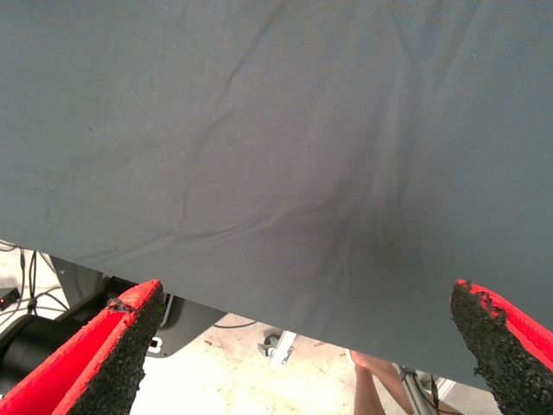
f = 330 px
[request] closest to cam between the point at (86,237) and the point at (113,376)?
[reply] the point at (113,376)
[request] Tell me the distance between the camera and the point at (190,383).
[reply] 149.7 cm
[request] Is the separation between the point at (455,303) and the camera under 7 cm?
[reply] no
